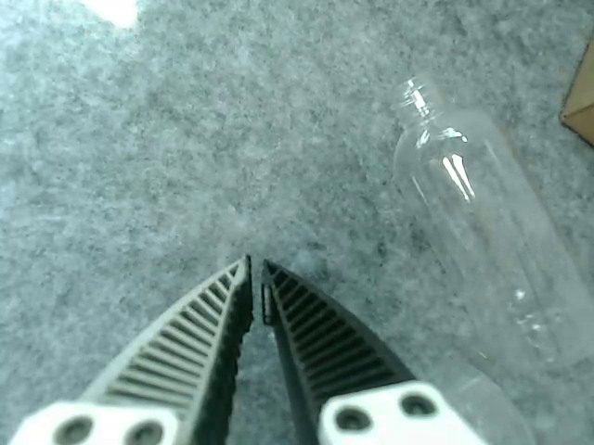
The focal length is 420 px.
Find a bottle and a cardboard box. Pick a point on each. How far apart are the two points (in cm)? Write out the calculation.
Bottle: at (510, 268), depth ≈ 16.3 cm
Cardboard box: at (578, 113), depth ≈ 17.4 cm
Difference in the image plane ≈ 7.2 cm
Depth difference = 17.4 - 16.3 = 1.1 cm
Straight-line distance = √(difference in the image plane² + depth difference²) = √(7.2² + 1.1²) = 7.3 cm
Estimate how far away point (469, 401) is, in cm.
15.1
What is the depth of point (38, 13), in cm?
13.8
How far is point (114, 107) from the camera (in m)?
0.139
